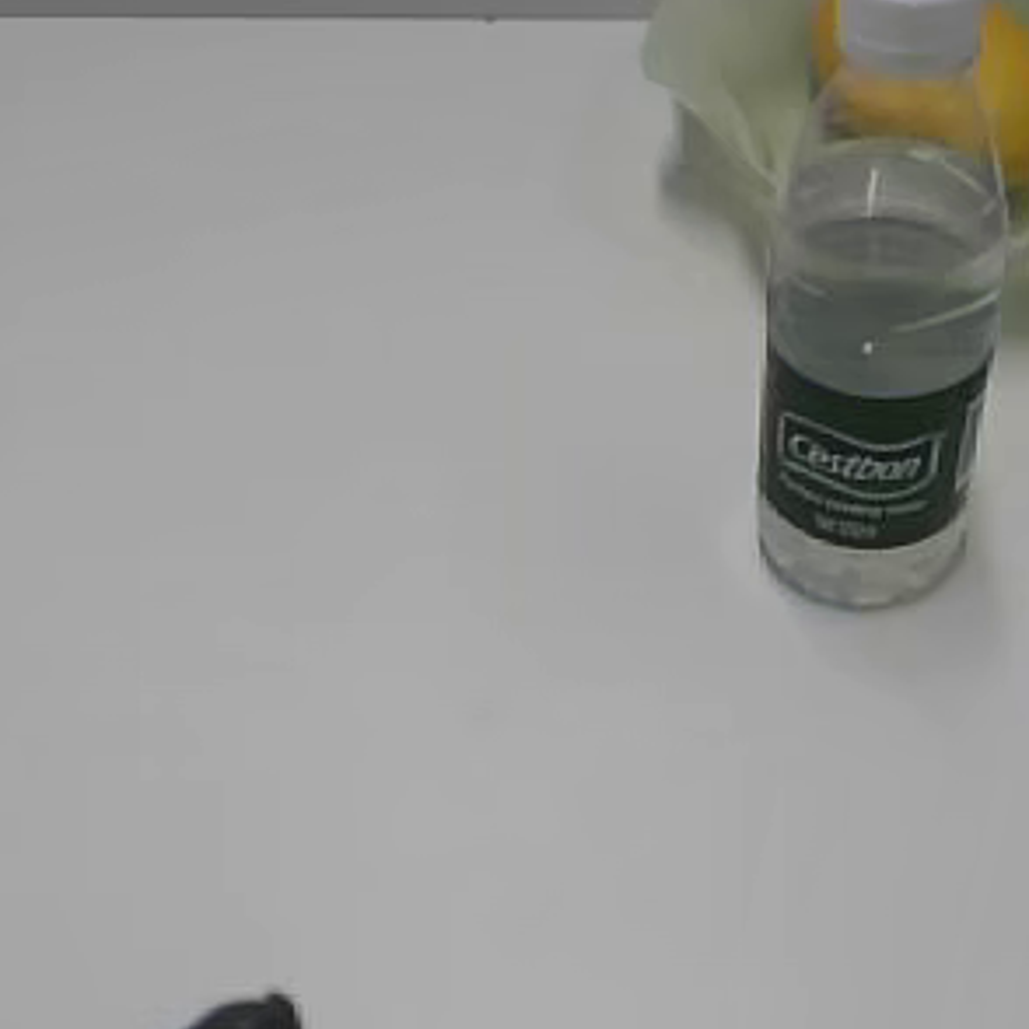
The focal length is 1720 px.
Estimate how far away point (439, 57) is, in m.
0.66
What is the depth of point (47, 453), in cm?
51.4
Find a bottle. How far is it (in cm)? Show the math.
Location: (890, 215)
Edge pixels: (771, 256), (1000, 284)
Size in the image = √((1000 - 771)² + (284 - 256)²) = 231 px
Physical size ≈ 5.5 cm
Depth = focal length × physical size / size in the image = 1720 × 5.5 / 231 = 41.0 cm
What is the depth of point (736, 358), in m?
0.55
